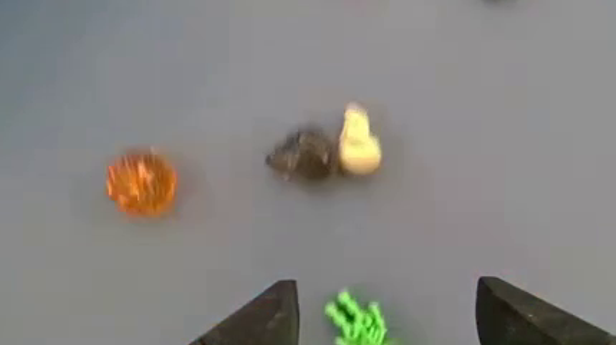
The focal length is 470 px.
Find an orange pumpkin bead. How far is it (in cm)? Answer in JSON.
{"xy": [141, 181], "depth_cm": 16.3}
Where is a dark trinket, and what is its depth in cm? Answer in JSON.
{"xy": [298, 155], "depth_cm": 16.3}
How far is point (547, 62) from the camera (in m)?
0.185
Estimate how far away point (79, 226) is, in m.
0.168
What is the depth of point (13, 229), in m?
0.166
